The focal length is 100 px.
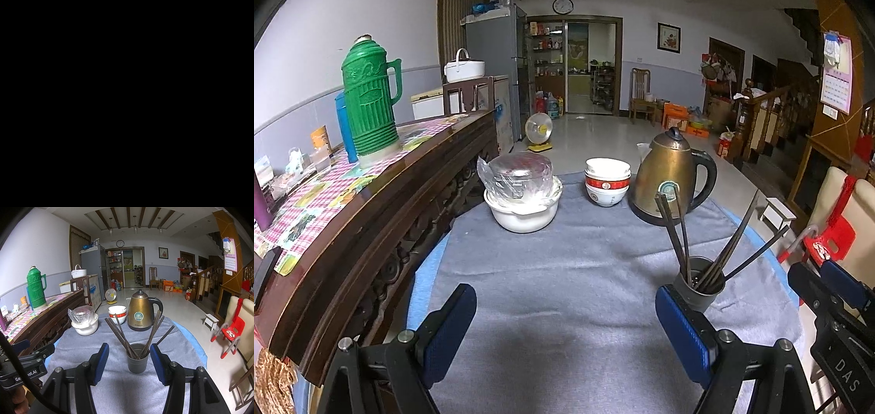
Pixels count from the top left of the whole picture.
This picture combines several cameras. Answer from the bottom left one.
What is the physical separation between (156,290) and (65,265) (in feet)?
11.881

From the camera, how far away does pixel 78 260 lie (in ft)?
7.351

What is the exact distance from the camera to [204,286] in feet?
7.563

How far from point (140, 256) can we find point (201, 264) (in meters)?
3.496

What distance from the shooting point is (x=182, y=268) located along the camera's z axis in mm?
3910

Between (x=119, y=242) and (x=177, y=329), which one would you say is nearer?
(x=177, y=329)

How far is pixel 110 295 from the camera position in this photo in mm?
2582

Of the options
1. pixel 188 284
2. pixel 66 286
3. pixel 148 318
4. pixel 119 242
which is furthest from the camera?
pixel 188 284

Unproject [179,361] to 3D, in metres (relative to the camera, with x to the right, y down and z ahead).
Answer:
(0.227, 0.187, 0.364)

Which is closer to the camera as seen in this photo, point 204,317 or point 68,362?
point 68,362

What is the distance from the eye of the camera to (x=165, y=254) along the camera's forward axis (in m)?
3.663

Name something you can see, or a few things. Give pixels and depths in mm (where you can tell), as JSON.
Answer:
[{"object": "green flask", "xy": [35, 290]}, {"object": "white pot", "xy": [85, 325], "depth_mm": 509}, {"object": "dark metal cup", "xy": [137, 360], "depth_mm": 293}, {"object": "wooden sideboard", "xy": [47, 321], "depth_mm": 458}, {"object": "desk", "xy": [79, 350], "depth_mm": 452}, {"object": "stacked bowls", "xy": [118, 314]}]

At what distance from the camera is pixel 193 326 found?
1583mm

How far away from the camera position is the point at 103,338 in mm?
535

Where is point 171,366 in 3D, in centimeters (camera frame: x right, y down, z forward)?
(4.0, 4.4, 7.7)

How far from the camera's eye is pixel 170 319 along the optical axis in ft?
2.198

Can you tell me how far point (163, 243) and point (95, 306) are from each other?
166.85 inches

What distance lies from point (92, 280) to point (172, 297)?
2572mm
